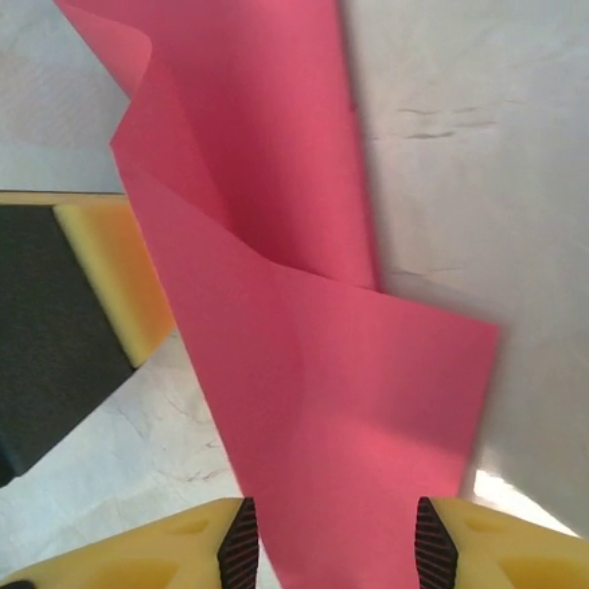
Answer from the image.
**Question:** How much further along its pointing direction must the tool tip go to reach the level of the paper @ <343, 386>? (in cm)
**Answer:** ~3 centimetres

